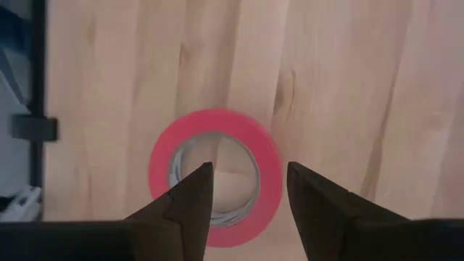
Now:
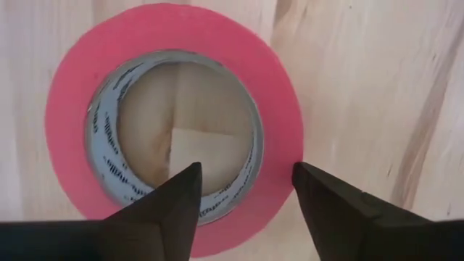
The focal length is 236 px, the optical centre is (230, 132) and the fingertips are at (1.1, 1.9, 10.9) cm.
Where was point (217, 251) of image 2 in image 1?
[228, 245]
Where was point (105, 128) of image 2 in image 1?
[175, 171]
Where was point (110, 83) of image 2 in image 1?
[181, 149]
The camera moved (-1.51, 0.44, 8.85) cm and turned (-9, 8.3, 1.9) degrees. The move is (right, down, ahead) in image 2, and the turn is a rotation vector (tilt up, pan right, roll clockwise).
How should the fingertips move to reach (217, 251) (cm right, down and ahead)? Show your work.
Same point in image 1: (228, 245)
Lens distortion: small
With the camera's turn undone = (228, 245) rotated by (9, -8.3, -1.9) degrees = (198, 204)
Disparity in y = 204 − 251 = -47 px
Pixels from centre = 204 − 132 = 72 px
Depth = (focal length × move down − pixels from centre × move ahead) / disparity = (236 × 0.44 − 72 × 8.85) / (-47) = (103.84 − 637.2) / (-47) = -533.36 / (-47) = 11.3 cm
Right of the camera = (x − centre x) × depth / focal length = (217 − 230) × 11.3 / 236 = -0.6 cm
Down from the camera = (y − centre y) × depth / focal length = (251 − 132) × 11.3 / 236 = 5.7 cm
From the fingertips = (right, down, depth) − fingertips = (-0.6, 5.7, 11.3) − (1.1, 1.9, 10.9) = (-1.7, 3.8, 0.4) cm
Between the fingers? no
